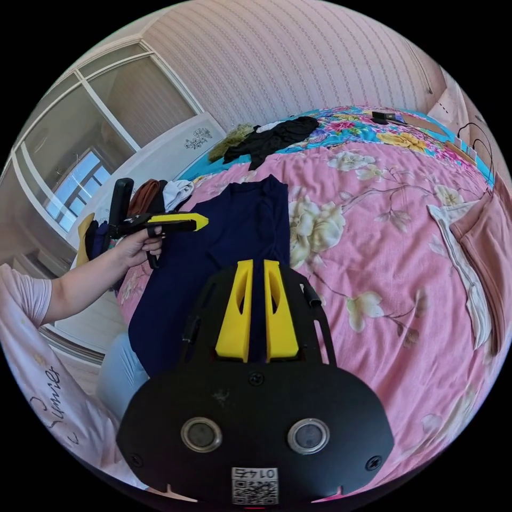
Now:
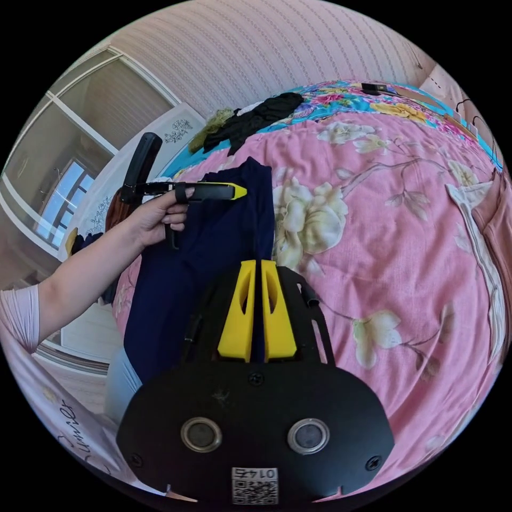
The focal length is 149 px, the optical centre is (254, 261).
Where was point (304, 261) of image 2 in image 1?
[311, 257]
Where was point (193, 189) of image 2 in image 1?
moved
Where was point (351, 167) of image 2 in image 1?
[351, 191]
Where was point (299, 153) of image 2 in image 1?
[312, 176]
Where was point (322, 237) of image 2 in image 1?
[325, 240]
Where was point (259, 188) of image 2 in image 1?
[276, 201]
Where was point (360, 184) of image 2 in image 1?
[357, 204]
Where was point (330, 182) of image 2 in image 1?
[334, 201]
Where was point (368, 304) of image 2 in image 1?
[357, 287]
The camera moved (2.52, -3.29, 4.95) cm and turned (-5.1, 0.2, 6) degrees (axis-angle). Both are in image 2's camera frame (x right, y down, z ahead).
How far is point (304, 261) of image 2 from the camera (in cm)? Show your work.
In image 1: (311, 257)
Lens distortion: small
With the camera's turn undone = (311, 257) rotated by (5.1, -0.2, -6) degrees = (309, 238)
Shift in y = 238 − 261 = -23 px
Pixels from centre = 238 − 261 = -23 px
Depth = (focal length × move down − pixels from centre × move ahead) / shift = (149 × (-3.29) − (-23) × 4.95) / (-23) = (-490.21 − (-113.85)) / (-23) = -376.36 / (-23) = 16.4 cm
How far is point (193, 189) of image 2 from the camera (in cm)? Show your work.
In image 1: it moved, so can't triangulate
Depth by eye ≈ 18.7 cm
